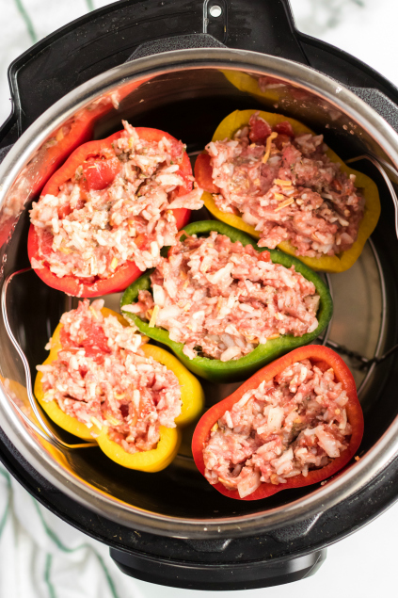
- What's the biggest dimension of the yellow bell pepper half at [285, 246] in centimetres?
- 9.4 cm
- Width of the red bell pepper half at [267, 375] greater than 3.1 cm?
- yep
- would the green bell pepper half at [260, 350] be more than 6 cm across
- yep
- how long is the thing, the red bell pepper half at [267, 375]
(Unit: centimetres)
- 8.6 cm
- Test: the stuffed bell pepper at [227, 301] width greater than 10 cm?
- nope
